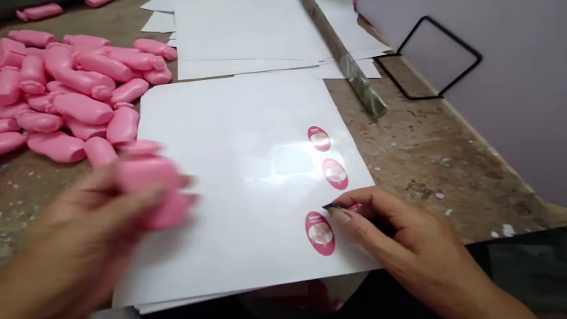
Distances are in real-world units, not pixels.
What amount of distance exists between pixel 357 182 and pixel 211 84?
28.0cm

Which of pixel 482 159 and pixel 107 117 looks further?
pixel 482 159

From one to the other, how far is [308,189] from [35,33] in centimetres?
59.4

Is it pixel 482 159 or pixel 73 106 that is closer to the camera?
pixel 73 106

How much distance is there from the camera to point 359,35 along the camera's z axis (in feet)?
1.538

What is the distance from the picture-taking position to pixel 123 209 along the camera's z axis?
135 mm

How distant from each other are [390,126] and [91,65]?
1.440 feet

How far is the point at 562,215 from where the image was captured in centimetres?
29.8

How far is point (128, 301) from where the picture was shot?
0.195 meters

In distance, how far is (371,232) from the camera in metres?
0.197

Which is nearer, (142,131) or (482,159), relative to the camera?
(142,131)

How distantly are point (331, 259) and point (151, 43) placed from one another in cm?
50.3

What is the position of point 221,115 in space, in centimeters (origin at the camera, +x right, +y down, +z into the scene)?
(-8.3, -7.8, 30.3)

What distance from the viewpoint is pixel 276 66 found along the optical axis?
39.0 cm

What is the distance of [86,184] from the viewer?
0.142 meters

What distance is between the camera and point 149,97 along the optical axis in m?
0.322

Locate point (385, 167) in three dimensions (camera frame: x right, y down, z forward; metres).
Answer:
(0.123, 0.011, 0.305)

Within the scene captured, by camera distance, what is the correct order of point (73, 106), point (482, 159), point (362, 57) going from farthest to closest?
point (362, 57), point (482, 159), point (73, 106)

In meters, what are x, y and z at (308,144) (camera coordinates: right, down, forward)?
(0.029, -0.025, 0.288)

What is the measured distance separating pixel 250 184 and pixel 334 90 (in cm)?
24.5

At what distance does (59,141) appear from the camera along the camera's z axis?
256 millimetres

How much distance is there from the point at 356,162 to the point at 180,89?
0.285 meters

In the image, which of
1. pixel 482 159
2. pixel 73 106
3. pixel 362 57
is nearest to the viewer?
pixel 73 106
